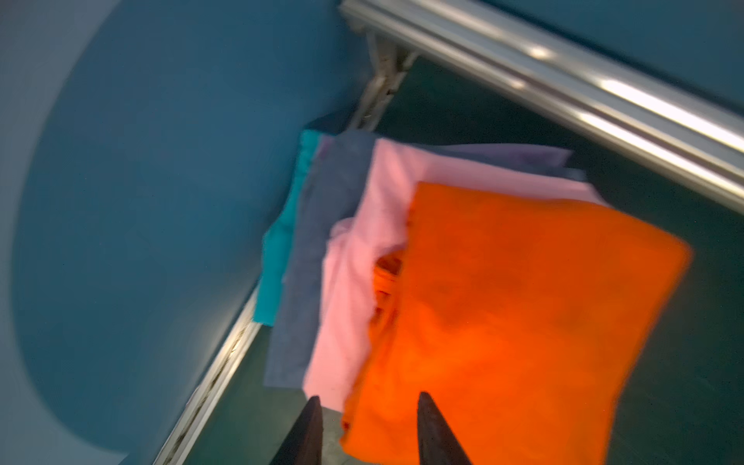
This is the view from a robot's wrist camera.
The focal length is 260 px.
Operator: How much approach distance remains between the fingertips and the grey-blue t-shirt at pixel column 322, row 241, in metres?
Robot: That'd be 0.135 metres.
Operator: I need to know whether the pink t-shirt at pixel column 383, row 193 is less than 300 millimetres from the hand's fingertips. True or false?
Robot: True.
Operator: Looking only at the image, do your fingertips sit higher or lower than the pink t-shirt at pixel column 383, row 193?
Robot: The fingertips are lower in the image.
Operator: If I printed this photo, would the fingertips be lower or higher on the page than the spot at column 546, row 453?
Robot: In the photo, the fingertips appear higher than the spot at column 546, row 453.
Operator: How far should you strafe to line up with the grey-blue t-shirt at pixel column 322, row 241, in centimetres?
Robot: Should be 3.8 centimetres left.
